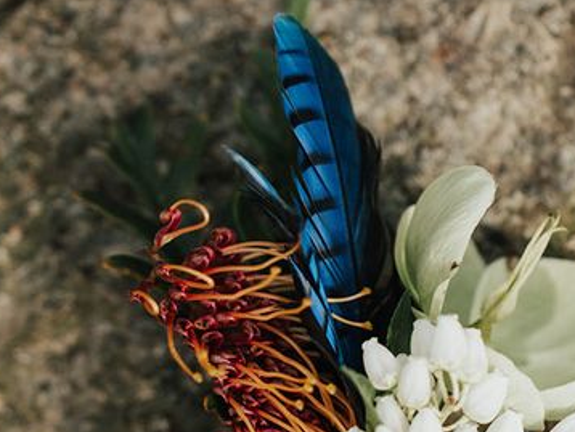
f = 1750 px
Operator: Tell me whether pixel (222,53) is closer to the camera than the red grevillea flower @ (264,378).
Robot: no
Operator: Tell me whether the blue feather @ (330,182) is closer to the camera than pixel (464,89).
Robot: yes
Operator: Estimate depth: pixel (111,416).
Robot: 29.7cm
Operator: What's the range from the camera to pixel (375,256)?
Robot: 25.5cm
